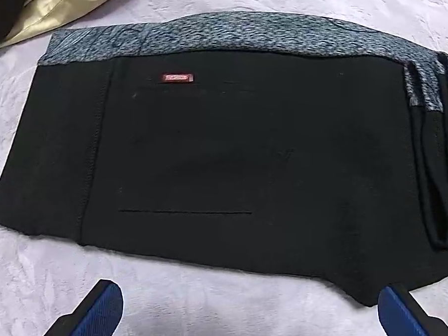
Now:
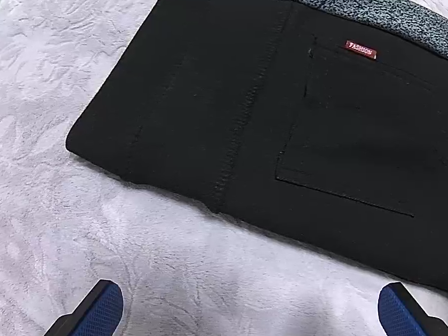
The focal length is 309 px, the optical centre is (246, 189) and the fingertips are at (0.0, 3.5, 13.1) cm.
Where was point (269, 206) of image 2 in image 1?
[119, 233]
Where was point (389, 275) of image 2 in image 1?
[240, 270]
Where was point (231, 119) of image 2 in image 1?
[81, 173]
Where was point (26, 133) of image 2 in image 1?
out of view
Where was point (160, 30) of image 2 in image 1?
[33, 113]
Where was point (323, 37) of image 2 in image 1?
[143, 79]
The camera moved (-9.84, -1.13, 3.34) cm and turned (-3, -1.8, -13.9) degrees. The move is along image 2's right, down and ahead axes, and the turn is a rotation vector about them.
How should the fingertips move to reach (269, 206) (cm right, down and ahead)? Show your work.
Same point in image 1: (119, 233)
Lens distortion: too large to triangulate
Depth ≈ 16.7 cm
Right of the camera = (x - centre x) · depth / focal length = (269 - 246) · 16.7 / 309 = 1.2 cm
Down from the camera = (y - centre y) · depth / focal length = (206 - 189) · 16.7 / 309 = 0.9 cm
From the fingertips = (right, down, depth) - fingertips = (1.2, 0.9, 16.7) - (0.0, 3.5, 13.1) = (1.2, -2.6, 3.6) cm
If I closed now, would that point be between the fingertips? no
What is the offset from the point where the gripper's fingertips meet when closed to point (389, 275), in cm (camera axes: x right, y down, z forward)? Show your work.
Same point in image 1: (240, 270)
Lens distortion: too large to triangulate
Depth ≈ 16.7 cm
Right of the camera ≈ 8.6 cm
Down from the camera ≈ 5.2 cm
From the fingertips = (right, down, depth) - fingertips = (8.6, 5.2, 16.7) - (0.0, 3.5, 13.1) = (8.6, 1.7, 3.6) cm
If I closed now, would that point be between the fingertips? no
